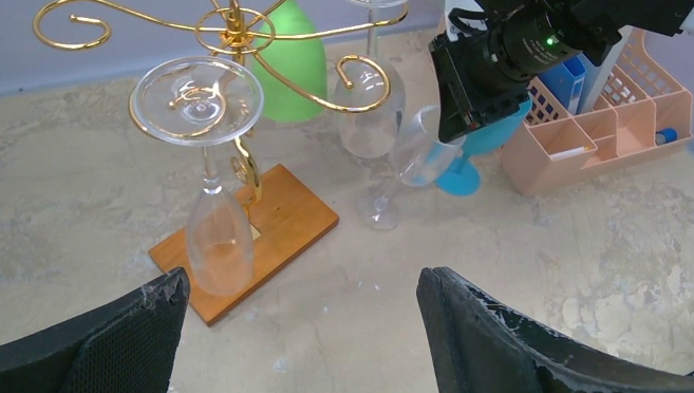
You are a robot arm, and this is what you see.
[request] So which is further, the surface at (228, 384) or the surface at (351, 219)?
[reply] the surface at (351, 219)
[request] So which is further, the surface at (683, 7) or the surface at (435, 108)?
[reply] the surface at (435, 108)
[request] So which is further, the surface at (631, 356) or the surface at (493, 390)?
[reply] the surface at (631, 356)
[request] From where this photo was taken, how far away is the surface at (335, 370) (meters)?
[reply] 0.508 meters
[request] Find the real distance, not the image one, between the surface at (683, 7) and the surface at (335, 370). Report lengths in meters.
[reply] 0.446 meters
